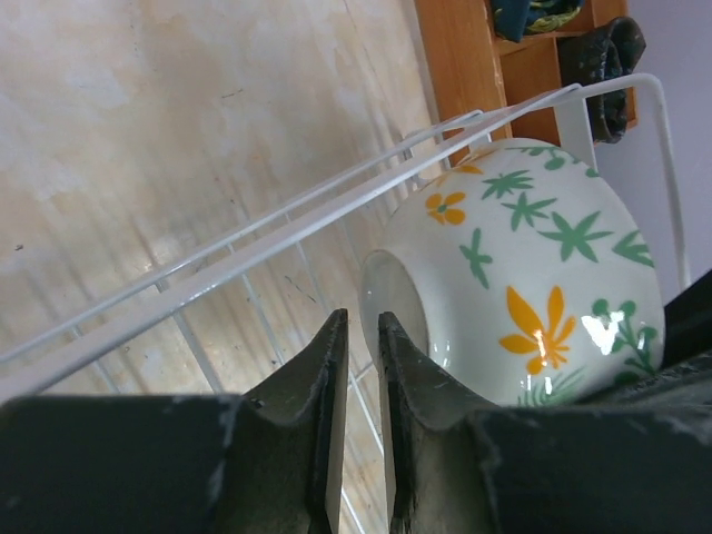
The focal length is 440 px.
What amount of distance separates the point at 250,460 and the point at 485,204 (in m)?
0.110

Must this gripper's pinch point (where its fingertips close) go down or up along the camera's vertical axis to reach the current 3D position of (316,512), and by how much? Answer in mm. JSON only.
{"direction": "down", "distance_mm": 22}

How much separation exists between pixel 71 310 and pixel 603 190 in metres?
0.186

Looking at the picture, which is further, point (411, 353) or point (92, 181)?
point (92, 181)

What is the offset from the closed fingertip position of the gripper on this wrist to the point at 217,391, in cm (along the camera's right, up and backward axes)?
(-6.7, -3.7, -5.0)

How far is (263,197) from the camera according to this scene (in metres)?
0.213

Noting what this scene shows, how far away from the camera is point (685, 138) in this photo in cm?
44.4

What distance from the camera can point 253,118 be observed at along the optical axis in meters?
0.208

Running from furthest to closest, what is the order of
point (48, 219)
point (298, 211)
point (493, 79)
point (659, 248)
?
point (659, 248), point (493, 79), point (298, 211), point (48, 219)

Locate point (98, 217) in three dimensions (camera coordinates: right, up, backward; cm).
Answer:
(-10.1, 1.9, -16.6)

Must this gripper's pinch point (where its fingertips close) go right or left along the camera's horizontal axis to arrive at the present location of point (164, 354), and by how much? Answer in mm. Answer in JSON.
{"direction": "left", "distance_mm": 85}

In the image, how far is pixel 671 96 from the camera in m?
0.437

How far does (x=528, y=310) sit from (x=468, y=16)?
0.217 m

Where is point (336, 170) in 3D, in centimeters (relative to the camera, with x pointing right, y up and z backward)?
(-1.4, 5.4, -24.2)

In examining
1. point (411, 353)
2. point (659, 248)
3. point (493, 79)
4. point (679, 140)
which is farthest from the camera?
point (659, 248)

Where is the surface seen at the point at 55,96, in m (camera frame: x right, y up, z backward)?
(-0.112, 0.062, -0.156)

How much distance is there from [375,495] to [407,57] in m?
0.278

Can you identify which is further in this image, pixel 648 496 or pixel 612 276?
pixel 612 276

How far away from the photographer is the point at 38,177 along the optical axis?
0.503ft

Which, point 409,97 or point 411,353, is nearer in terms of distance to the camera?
point 411,353

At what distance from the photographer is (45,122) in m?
0.154

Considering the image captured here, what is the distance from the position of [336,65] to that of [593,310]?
7.55 inches

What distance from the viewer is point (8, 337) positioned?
14.9 centimetres

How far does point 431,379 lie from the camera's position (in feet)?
0.288

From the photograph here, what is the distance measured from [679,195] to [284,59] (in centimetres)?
19.6

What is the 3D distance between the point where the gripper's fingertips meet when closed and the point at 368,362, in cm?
11.7

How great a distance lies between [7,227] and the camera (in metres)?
0.148
